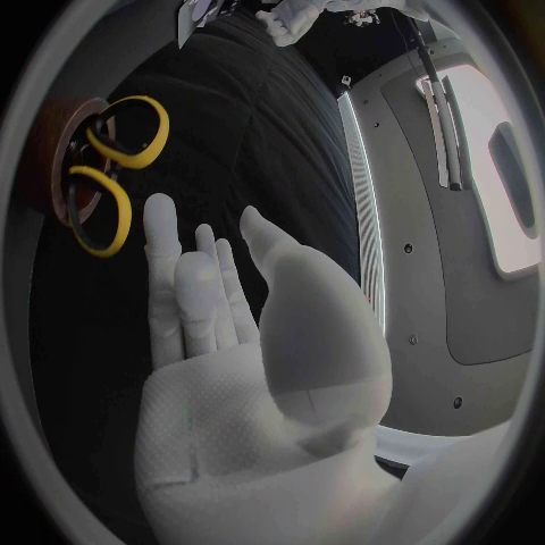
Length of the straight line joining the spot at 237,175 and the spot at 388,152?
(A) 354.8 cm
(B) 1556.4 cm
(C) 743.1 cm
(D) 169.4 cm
(D) 169.4 cm

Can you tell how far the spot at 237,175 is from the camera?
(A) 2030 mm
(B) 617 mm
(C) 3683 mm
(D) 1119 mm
(B) 617 mm

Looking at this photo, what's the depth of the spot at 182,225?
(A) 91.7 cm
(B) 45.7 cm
(B) 45.7 cm

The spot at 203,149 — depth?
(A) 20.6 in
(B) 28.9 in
(A) 20.6 in

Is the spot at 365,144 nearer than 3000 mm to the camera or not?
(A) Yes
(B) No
(A) Yes

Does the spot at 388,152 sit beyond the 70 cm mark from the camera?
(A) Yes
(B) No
(A) Yes

